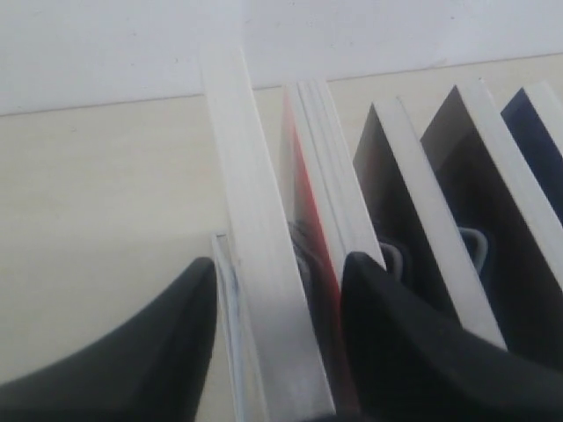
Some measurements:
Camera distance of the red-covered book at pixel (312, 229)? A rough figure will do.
About 150 mm.
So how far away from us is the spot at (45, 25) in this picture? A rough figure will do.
Estimated at 330 mm.
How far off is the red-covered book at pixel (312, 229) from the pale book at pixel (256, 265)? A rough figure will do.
That's roughly 27 mm.
